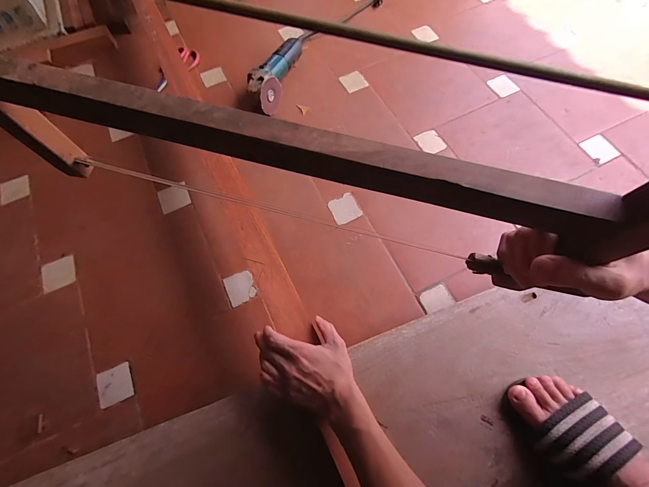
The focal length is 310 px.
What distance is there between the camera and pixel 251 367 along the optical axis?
24.48 inches

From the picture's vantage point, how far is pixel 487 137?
83.9 cm

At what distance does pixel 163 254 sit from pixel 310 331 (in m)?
0.440

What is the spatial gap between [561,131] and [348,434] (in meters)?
0.935

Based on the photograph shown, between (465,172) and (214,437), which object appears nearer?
(465,172)

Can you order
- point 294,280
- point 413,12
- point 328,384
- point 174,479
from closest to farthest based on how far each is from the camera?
point 328,384 → point 174,479 → point 294,280 → point 413,12

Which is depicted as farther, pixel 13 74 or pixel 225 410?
pixel 225 410

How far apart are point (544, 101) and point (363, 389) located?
914mm

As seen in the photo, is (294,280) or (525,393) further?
(294,280)

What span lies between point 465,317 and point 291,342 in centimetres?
30.8

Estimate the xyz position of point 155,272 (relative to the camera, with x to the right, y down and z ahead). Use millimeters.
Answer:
(-383, 65, 698)

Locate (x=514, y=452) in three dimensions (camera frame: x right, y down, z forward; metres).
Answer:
(0.277, 0.305, 0.451)

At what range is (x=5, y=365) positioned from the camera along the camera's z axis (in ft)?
2.099

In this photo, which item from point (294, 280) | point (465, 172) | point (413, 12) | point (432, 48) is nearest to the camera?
point (432, 48)

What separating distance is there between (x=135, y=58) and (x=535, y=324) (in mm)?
1357

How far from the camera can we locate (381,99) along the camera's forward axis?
2.961 ft

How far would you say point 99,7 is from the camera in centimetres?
107.7

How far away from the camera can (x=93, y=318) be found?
0.664 metres

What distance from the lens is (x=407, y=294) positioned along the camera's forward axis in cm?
68.2

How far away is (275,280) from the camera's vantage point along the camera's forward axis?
1.682 ft

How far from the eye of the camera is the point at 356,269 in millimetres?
714

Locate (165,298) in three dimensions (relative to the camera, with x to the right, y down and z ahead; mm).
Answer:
(-349, 119, 676)

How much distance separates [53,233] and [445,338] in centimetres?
92.8
